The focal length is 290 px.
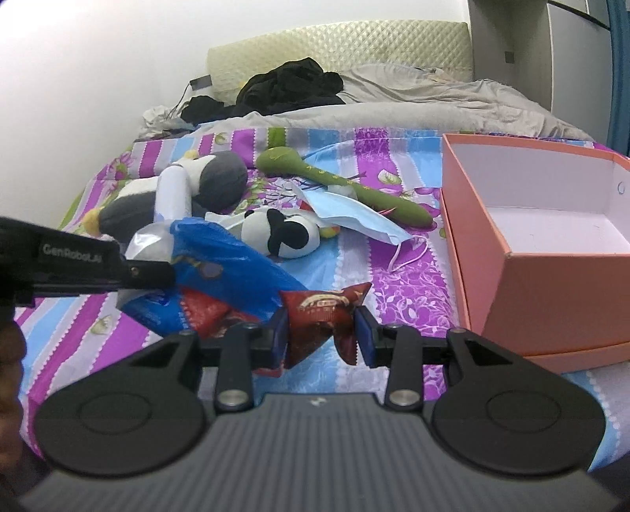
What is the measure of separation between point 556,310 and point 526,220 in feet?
0.957

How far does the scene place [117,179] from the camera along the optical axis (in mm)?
777

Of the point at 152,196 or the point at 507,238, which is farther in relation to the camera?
the point at 152,196

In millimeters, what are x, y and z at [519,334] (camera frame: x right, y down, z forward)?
(135, 60, 156)

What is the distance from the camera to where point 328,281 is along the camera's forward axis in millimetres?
323

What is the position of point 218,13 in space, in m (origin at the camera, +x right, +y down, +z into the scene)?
(-0.730, -1.684, 1.536)

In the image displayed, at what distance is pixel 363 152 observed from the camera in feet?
2.088

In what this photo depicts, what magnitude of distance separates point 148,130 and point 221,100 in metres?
0.566

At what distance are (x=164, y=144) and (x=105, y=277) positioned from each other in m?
0.816

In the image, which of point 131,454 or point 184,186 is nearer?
point 131,454

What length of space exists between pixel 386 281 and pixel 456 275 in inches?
2.95

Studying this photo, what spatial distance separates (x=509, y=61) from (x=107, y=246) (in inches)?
97.32

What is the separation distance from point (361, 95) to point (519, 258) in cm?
103.6

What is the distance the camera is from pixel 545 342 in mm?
152

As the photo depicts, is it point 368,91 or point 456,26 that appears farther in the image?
point 456,26

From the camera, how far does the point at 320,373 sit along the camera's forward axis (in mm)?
228

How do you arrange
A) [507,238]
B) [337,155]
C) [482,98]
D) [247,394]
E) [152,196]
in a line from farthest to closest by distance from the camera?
[482,98] > [337,155] > [152,196] > [507,238] > [247,394]

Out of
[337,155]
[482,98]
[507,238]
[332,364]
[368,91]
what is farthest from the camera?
[368,91]

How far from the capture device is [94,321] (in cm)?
30.9

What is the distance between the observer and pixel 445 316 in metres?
0.243

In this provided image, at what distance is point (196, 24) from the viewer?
157.0 cm

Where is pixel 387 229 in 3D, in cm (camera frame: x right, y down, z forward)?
(8.6, -2.1, 35.8)

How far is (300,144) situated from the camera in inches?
27.62
